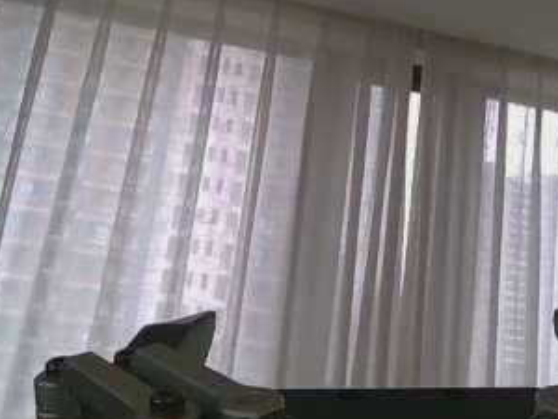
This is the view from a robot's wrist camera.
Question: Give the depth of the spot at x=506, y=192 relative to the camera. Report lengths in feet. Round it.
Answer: roughly 9 feet

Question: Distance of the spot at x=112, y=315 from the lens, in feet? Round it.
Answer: roughly 8 feet

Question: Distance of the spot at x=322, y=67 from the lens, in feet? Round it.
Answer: roughly 8 feet

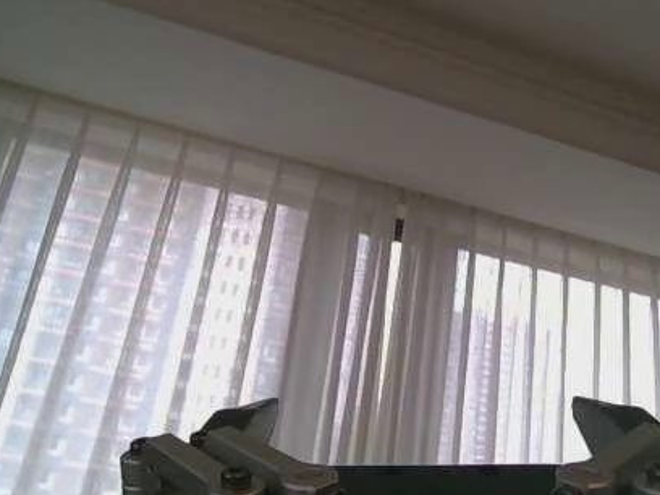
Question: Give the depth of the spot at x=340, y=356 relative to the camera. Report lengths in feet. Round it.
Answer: roughly 8 feet

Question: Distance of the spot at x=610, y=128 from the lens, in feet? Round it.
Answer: roughly 7 feet

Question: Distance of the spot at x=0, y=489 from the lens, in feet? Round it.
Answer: roughly 7 feet

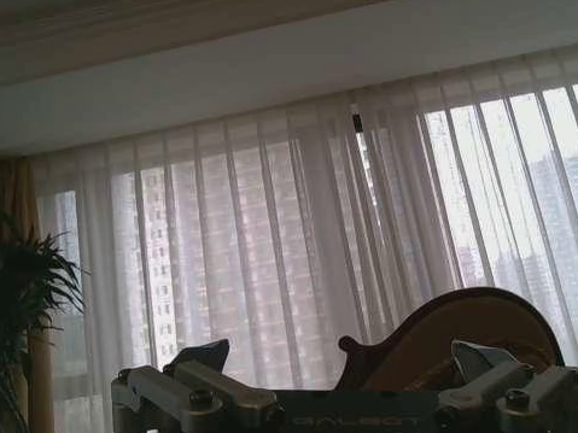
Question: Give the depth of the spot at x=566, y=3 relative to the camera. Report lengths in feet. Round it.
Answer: roughly 7 feet

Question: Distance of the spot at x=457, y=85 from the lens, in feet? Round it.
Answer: roughly 9 feet

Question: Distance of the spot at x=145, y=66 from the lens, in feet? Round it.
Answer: roughly 7 feet

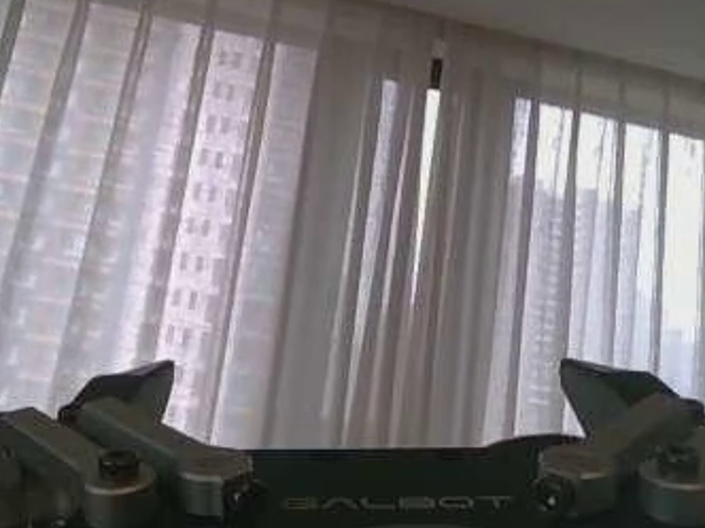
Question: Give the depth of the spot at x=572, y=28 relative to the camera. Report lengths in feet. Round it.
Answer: roughly 8 feet

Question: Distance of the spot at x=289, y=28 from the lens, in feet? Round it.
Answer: roughly 8 feet

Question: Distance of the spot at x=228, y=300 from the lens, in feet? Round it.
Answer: roughly 8 feet

